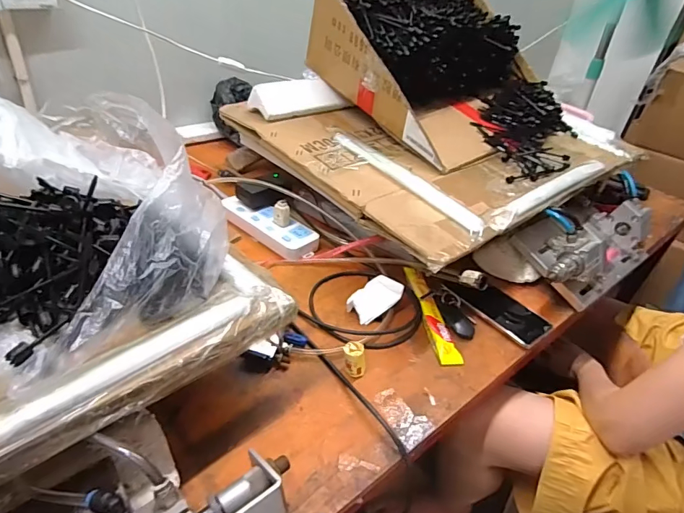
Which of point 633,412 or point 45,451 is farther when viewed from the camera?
point 633,412

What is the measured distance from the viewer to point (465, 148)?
0.793 metres

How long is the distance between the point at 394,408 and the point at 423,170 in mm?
410

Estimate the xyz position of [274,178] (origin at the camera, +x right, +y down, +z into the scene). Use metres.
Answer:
(-0.132, -0.154, 0.834)

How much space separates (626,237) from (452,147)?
1.217 feet

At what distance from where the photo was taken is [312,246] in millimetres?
745

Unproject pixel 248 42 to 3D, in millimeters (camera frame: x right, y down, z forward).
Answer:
(-245, -564, 1117)

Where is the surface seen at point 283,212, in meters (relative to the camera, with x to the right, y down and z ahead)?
(-0.102, -0.076, 0.738)

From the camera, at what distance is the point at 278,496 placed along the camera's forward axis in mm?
345

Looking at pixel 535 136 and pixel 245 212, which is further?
pixel 535 136

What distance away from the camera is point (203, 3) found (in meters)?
0.984

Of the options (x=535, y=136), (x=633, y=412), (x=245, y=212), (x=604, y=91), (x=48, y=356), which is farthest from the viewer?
(x=604, y=91)

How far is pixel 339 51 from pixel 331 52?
2.4 cm

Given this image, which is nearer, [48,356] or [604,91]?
[48,356]

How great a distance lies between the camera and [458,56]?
2.731 ft

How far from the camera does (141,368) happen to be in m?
0.349

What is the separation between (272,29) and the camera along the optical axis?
1.160 metres

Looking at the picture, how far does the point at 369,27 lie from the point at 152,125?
0.452 metres

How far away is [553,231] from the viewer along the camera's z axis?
0.776 meters

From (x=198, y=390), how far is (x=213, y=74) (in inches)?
34.08

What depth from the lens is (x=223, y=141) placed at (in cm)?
109.0

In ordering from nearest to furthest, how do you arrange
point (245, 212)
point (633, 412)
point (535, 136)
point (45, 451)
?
1. point (45, 451)
2. point (633, 412)
3. point (245, 212)
4. point (535, 136)

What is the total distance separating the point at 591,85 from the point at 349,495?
4.780ft
